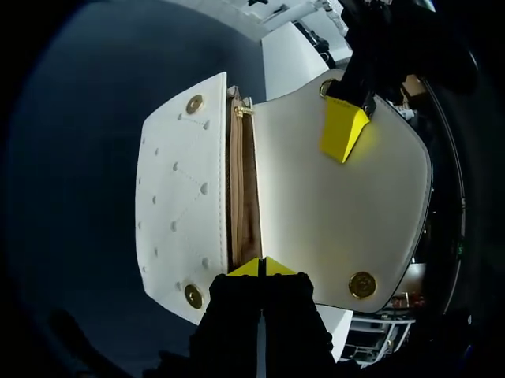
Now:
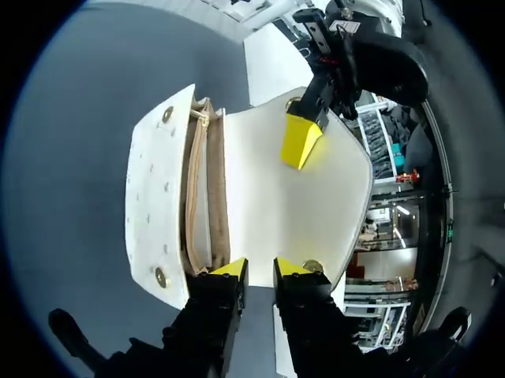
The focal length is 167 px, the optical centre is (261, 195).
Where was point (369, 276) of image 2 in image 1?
hidden
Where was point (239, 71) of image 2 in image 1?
[256, 70]
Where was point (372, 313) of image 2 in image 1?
[376, 328]
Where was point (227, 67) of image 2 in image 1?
[243, 65]
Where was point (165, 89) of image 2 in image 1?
[172, 84]
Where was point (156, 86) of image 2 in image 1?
[162, 80]
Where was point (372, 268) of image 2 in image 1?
hidden
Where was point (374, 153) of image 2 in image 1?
hidden
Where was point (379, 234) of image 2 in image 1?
hidden
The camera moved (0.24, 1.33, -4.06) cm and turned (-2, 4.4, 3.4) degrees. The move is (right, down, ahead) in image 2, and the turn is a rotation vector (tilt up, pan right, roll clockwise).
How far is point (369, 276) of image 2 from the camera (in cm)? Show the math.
Match in image 1: hidden, so can't triangulate
Estimated depth ≈ 307.4 cm
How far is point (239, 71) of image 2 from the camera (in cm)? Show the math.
Match in image 1: (256, 70)
Lens distortion: too large to triangulate
Estimated depth ≈ 40.5 cm
